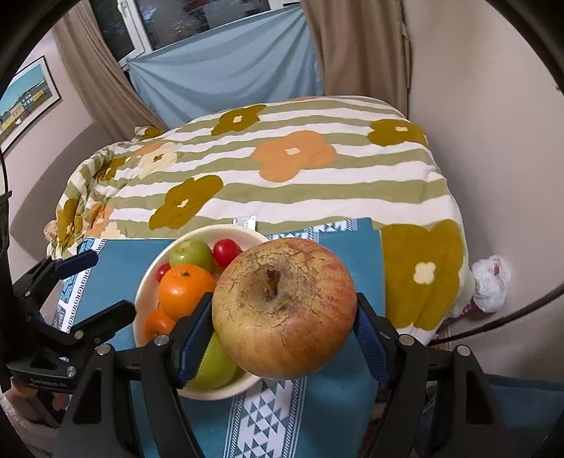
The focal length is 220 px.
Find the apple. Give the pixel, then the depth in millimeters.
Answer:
(283,306), 78 millimeters

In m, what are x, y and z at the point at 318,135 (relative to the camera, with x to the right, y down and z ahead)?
(0.132, -0.388, 0.718)

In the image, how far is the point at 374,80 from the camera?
3.018 ft

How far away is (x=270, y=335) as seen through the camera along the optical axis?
7.4 centimetres

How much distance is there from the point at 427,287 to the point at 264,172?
0.56m

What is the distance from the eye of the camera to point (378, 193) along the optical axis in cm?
50.6

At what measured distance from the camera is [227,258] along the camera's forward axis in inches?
9.39

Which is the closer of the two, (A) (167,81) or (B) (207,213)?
(B) (207,213)

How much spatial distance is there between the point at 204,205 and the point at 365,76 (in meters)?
1.13

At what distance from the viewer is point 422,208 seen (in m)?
0.44

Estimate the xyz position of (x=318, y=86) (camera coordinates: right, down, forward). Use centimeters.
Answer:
(23.3, -99.7, 111.6)

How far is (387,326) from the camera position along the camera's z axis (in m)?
0.08

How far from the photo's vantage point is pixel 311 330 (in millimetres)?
74

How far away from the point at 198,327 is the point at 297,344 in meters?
0.04

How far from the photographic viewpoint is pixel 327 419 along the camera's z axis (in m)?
0.14

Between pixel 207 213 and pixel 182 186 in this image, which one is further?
pixel 182 186

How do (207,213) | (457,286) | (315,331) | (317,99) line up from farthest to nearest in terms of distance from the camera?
1. (317,99)
2. (207,213)
3. (457,286)
4. (315,331)

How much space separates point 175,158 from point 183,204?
385 mm
